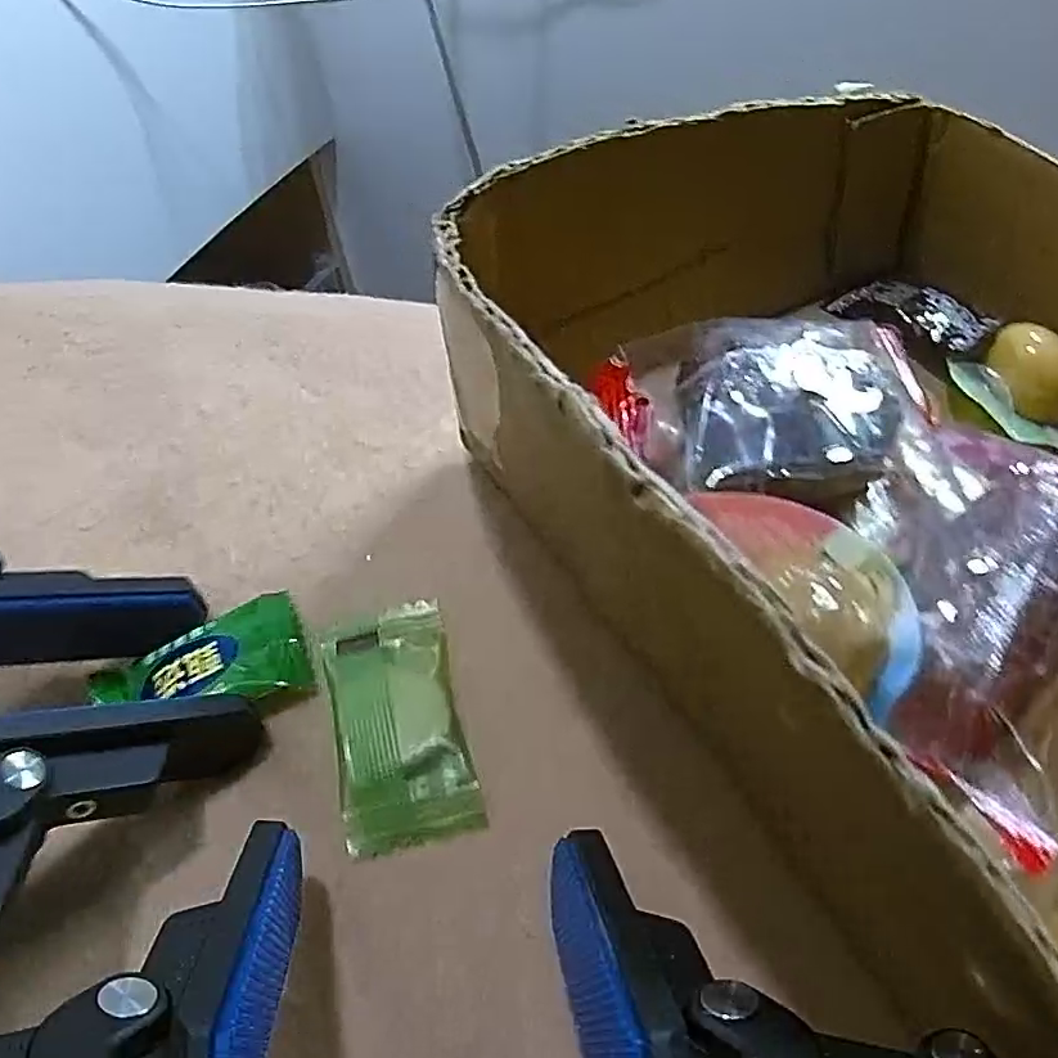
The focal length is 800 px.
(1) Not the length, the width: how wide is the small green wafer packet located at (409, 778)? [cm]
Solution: 2.2
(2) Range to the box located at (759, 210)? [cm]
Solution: 16.0
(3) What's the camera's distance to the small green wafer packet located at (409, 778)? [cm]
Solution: 13.7
